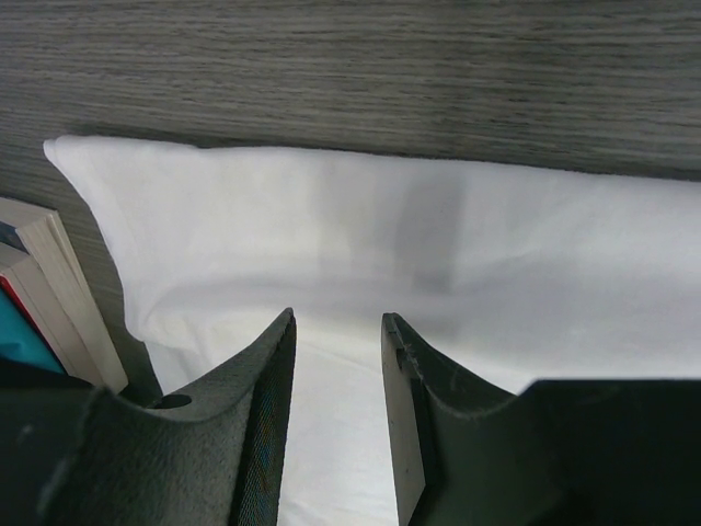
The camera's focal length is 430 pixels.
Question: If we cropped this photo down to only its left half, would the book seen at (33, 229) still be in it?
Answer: yes

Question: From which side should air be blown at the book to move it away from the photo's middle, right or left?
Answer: right

